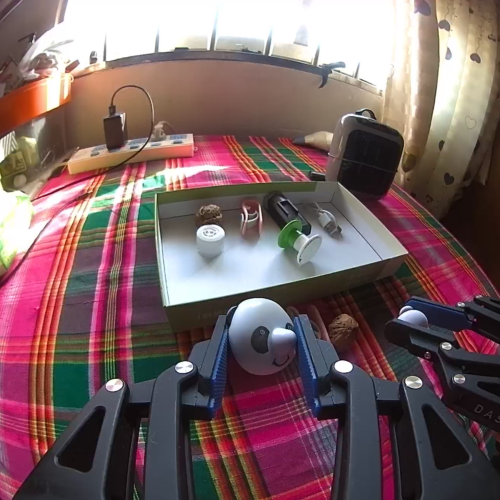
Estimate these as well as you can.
If the photo is flipped horizontally, on which side of the white cap at 211,235 would the walnut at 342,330 appear: left or right?
=> left
Which edge of the image, right or left, should be trimmed inward to remove the walnut while keeping the white cap at 211,235?
=> right
Of the walnut and the pink clip, is the walnut the one that isn't nearer the camera?
=> no
